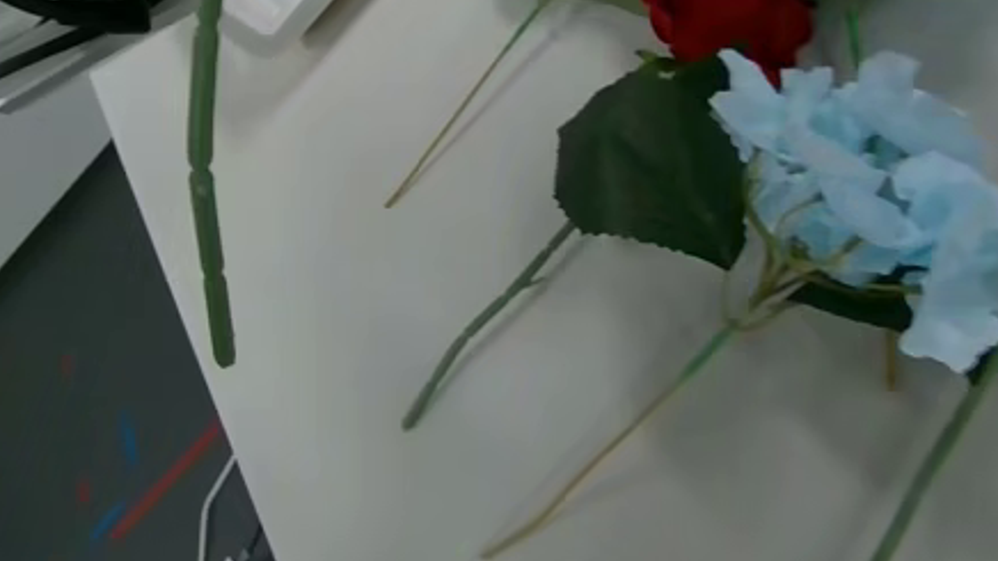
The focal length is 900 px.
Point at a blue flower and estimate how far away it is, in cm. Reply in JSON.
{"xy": [873, 175], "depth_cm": 30.1}
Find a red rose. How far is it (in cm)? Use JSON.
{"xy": [758, 8], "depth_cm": 41.9}
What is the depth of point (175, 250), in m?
0.722
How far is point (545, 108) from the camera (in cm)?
54.5
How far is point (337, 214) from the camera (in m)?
0.619
